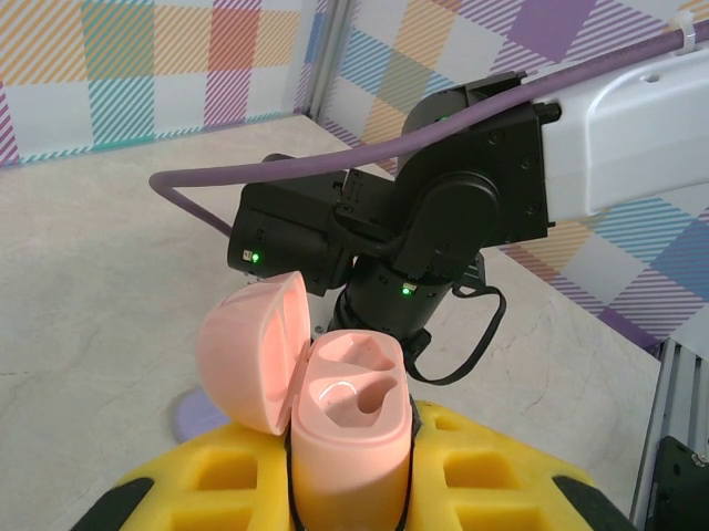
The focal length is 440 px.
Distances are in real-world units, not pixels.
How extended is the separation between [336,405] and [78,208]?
1.648 ft

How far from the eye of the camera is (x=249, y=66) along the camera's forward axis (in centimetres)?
70.7

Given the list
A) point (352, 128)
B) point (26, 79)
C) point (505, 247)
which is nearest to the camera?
point (26, 79)

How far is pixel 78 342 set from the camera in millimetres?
363

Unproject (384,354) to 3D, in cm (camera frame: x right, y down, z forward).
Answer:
(0.8, 1.8, 8.9)

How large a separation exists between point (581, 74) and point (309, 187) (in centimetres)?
13.1

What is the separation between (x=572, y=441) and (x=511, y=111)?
1.305ft

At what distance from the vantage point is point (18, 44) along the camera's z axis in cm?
45.4

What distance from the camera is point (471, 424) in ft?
0.253

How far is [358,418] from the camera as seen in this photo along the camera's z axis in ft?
0.250

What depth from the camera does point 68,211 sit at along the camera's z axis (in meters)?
0.465

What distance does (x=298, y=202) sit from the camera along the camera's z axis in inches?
8.72

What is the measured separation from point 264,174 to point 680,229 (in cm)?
63.7

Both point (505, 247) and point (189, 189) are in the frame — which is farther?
point (505, 247)

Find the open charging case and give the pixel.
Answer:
(342, 415)

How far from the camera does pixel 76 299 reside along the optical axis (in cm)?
39.1

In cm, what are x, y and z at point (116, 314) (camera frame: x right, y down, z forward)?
(-21.0, 4.3, 39.3)

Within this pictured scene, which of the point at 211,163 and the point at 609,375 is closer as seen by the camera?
the point at 609,375
